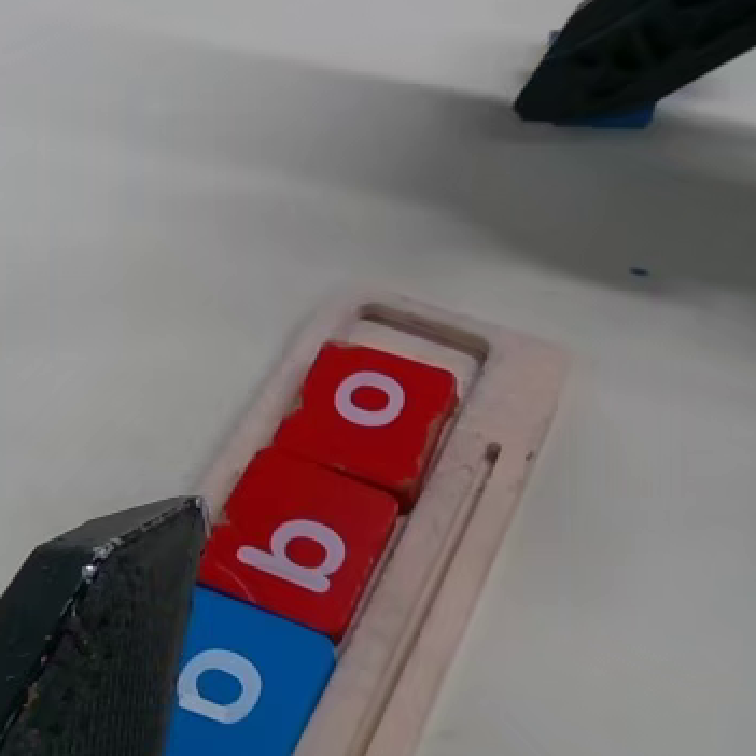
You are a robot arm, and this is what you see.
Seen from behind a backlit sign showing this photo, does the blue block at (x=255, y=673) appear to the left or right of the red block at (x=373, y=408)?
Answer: right
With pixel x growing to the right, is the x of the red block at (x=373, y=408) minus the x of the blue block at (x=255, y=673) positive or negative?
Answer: positive
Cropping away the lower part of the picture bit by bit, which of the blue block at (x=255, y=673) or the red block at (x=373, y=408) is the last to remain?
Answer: the red block
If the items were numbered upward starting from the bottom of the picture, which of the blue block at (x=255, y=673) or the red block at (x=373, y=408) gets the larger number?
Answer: the red block
